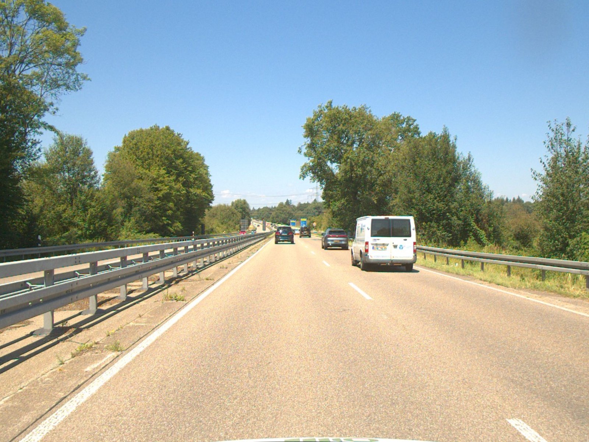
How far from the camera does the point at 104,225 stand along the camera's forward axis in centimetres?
5341

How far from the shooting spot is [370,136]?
7511cm

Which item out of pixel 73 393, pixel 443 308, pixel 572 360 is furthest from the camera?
pixel 443 308

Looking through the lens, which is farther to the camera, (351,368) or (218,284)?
(218,284)

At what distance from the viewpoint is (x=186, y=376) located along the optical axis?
6.28m

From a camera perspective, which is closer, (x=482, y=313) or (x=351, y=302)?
(x=482, y=313)

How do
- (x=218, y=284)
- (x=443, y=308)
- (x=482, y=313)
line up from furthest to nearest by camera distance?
(x=218, y=284) → (x=443, y=308) → (x=482, y=313)

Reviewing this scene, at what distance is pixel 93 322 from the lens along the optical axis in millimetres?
10103

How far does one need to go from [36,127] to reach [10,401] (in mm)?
36967

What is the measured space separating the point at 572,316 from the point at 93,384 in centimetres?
864

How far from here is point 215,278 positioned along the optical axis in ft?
62.8

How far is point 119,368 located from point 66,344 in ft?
6.01

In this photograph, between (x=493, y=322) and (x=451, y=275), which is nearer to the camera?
(x=493, y=322)

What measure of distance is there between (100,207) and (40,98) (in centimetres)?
1548

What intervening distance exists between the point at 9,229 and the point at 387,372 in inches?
1430

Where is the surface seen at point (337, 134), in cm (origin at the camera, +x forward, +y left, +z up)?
(7258, -527, 1009)

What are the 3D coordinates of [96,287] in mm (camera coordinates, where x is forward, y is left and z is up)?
(9573, 3182, -1021)

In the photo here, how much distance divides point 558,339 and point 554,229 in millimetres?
18780

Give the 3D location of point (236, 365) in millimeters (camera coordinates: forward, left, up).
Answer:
(6806, 662, -1571)

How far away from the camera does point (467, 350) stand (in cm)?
776

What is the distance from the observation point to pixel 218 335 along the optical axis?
28.3 ft

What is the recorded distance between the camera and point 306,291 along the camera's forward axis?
15.0m

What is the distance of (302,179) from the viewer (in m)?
79.2
